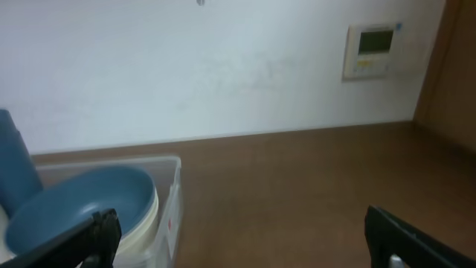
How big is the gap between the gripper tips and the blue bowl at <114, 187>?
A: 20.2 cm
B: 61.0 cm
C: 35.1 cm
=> C: 35.1 cm
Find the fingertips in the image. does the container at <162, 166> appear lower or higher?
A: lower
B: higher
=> B: higher
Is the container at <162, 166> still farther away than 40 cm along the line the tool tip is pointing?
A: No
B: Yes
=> A: No
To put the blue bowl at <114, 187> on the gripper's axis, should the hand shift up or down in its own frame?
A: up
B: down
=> B: down
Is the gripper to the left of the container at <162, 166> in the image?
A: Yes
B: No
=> B: No
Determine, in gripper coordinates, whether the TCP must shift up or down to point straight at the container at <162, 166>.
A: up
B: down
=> B: down
